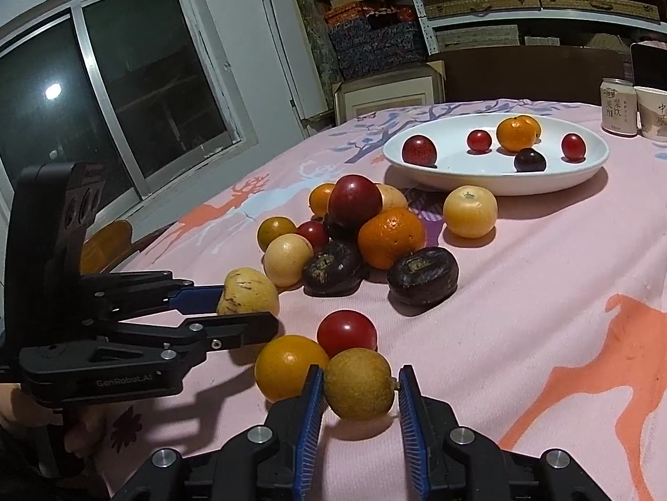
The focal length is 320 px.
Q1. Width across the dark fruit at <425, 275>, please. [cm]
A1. 4.1 cm

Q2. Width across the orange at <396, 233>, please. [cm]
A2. 4.5 cm

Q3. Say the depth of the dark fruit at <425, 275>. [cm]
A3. 17.7 cm

